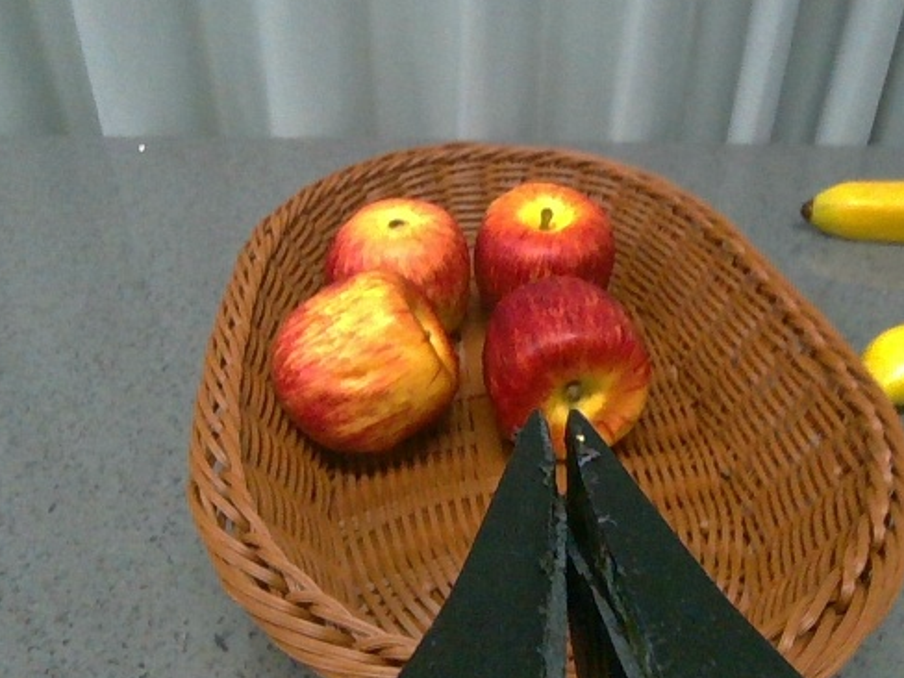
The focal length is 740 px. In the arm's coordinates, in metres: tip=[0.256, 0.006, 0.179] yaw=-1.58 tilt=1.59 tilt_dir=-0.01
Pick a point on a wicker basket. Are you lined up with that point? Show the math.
Wicker basket: pixel (767, 447)
Going straight down, the gripper lands: below the image
Gap right in the image ≈ 0.107 m
Gap up in the image ≈ 0.136 m
Image right, in the arm's axes = (cos(yaw), sin(yaw)) = (cos(-1.58), sin(-1.58)) = (-0.009, -1.000)
Image up, in the arm's axes = (-sin(yaw), cos(yaw)) = (1.000, -0.009)
Move = gap right × image right + gap up × image up = 0.107 × (-0.009, -1.000) + 0.136 × (1.000, -0.009) = (0.135, -0.108) m
Goal = tip + move = (0.256, 0.006) + (0.135, -0.108) = (0.391, -0.102) m
Length of the move = √(0.135² + (-0.108)²) = 0.173 m
Lined up (within 0.02 m)? 0.173 ≥ 0.02, so no
